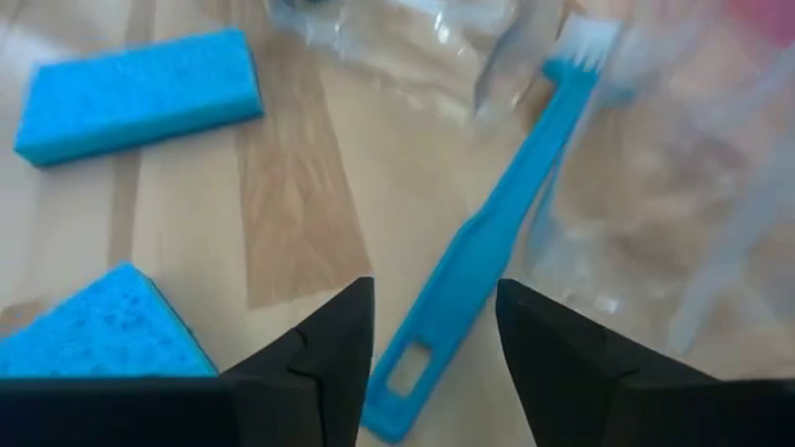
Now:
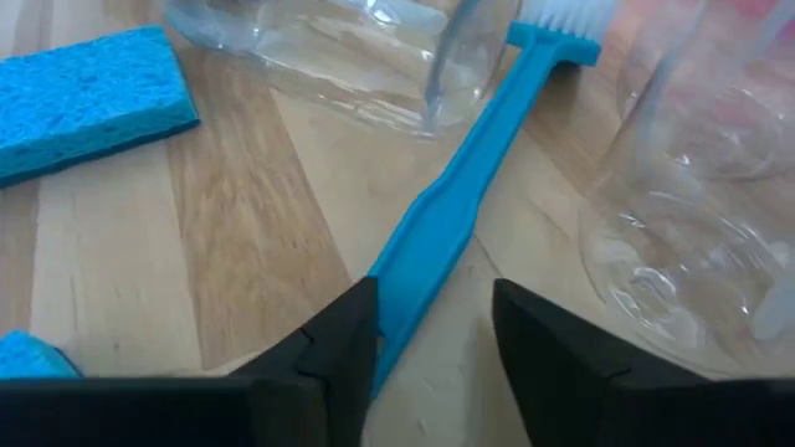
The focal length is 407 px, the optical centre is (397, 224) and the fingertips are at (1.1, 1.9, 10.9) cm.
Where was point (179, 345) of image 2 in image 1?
[233, 286]
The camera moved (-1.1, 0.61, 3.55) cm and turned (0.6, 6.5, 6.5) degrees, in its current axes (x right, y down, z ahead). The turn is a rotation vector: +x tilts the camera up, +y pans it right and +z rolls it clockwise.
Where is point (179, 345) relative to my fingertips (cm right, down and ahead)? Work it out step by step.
Match in image 1: (233, 286)
Lens distortion: too large to triangulate
Depth by eye ≈ 12.6 cm
Right of the camera = (x − centre x) × depth ÷ focal length = (179 − 397) × 12.6 ÷ 407 = -6.7 cm
Down from the camera = (y − centre y) × depth ÷ focal length = (345 − 224) × 12.6 ÷ 407 = 3.7 cm
From the fingertips = (right, down, depth) − fingertips = (-6.7, 3.7, 12.6) − (1.1, 1.9, 10.9) = (-7.8, 1.8, 1.7) cm
Between the fingers? no
